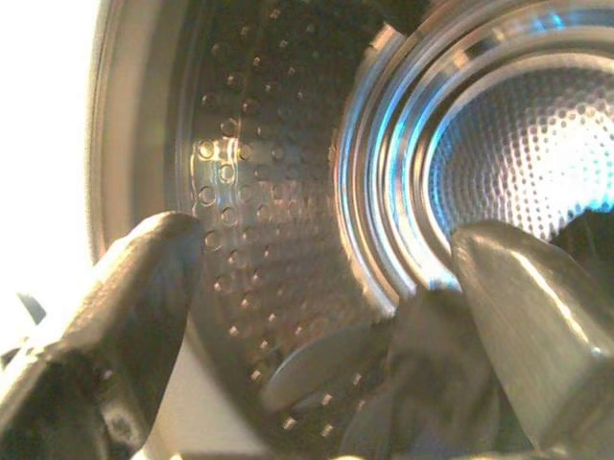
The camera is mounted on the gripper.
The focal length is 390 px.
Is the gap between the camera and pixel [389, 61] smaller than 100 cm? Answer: Yes
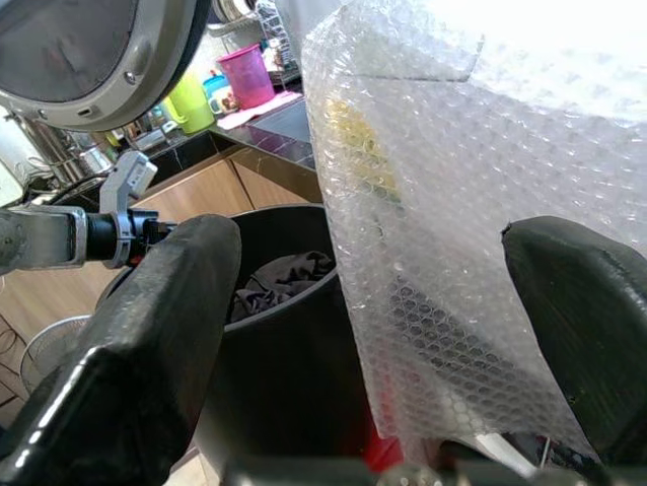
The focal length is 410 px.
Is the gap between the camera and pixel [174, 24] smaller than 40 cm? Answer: Yes
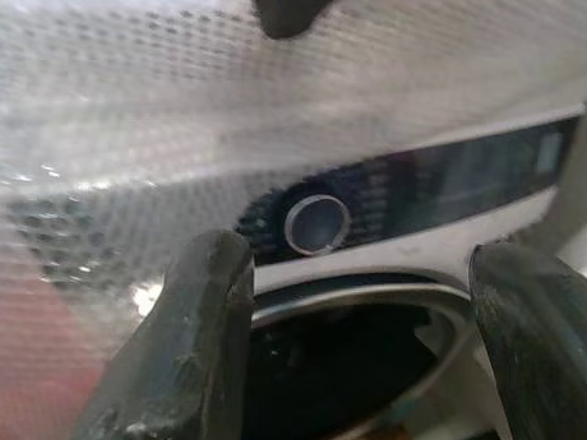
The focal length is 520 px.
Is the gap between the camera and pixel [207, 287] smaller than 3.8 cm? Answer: No
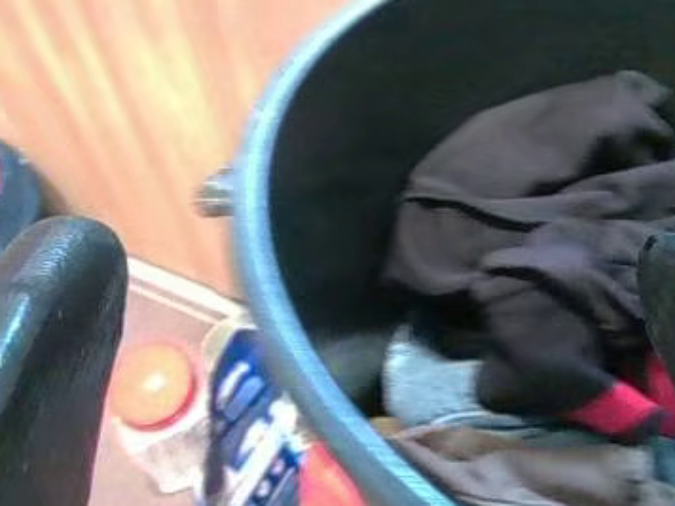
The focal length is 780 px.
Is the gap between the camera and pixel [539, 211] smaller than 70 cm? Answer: Yes
